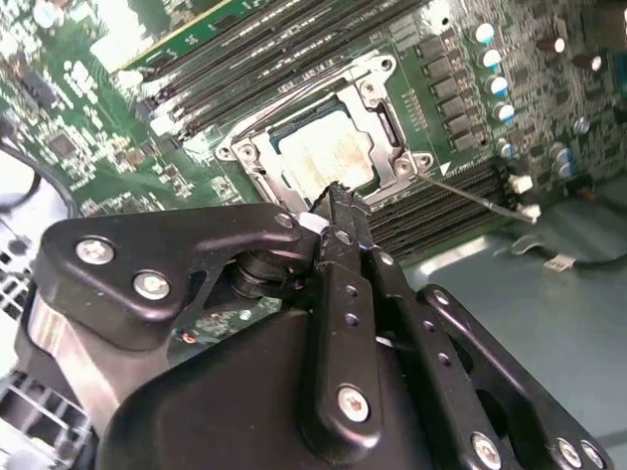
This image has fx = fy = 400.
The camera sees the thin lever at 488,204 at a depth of nine inches.
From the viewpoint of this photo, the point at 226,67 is seven inches away.
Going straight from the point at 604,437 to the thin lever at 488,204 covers five inches.
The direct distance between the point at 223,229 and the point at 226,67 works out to five inches.
